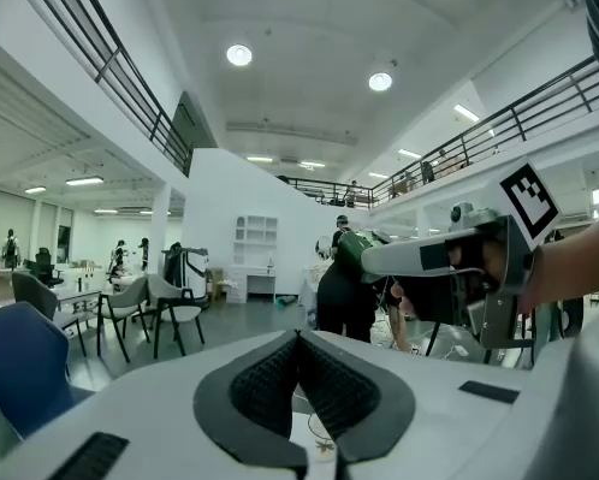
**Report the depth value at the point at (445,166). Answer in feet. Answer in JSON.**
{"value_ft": 15.9}

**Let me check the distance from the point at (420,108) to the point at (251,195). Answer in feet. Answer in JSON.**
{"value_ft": 22.0}

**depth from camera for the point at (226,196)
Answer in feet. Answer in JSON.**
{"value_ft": 16.8}

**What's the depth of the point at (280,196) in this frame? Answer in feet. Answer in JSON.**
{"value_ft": 17.6}

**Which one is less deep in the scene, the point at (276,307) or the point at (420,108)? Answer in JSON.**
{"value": "point at (276,307)"}

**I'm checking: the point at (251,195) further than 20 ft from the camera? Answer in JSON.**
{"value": false}

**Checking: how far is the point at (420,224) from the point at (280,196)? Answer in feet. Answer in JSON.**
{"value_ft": 14.5}

